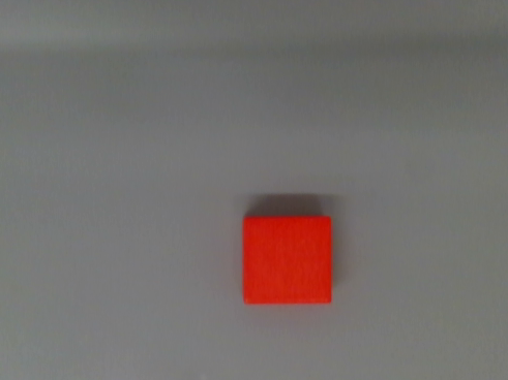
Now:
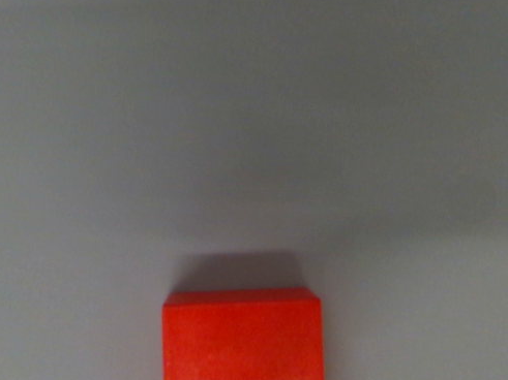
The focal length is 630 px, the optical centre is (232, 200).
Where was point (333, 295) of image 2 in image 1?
[337, 224]
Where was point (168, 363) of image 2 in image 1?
[246, 254]
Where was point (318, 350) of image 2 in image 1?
[328, 249]
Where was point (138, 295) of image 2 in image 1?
[225, 221]
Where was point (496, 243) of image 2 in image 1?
[432, 196]
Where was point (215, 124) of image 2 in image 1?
[272, 124]
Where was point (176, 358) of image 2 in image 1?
[250, 251]
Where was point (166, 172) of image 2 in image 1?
[243, 152]
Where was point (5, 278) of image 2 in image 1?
[151, 209]
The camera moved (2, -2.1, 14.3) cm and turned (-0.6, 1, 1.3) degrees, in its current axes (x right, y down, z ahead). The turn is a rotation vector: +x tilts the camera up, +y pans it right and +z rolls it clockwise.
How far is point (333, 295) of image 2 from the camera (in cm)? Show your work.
Match in image 1: (337, 224)
Lens distortion: small
With the camera's turn undone = (337, 224) rotated by (0.6, -1, -1.3) degrees = (326, 215)
Shift in y = 215 - 295 = -80 px
Pixels from centre = 215 - 200 = 15 px
Depth = (focal length · move down - pixels from centre · move ahead) / shift = (630 · (-2.1) - 15 · 14.3) / (-80) = (-1323 - 214.5) / (-80) = -1537.5 / (-80) = 19.2 cm
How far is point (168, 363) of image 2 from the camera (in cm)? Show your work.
Match in image 1: (246, 254)
Lens distortion: small
With the camera's turn undone = (246, 254) rotated by (0.6, -1, -1.3) degrees = (236, 247)
Shift in y = 247 - 363 = -116 px
Pixels from centre = 247 - 200 = 47 px
Depth = (focal length · move down - pixels from centre · move ahead) / shift = (630 · (-2.1) - 47 · 14.3) / (-116) = (-1323 - 672.1) / (-116) = -1995.1 / (-116) = 17.2 cm
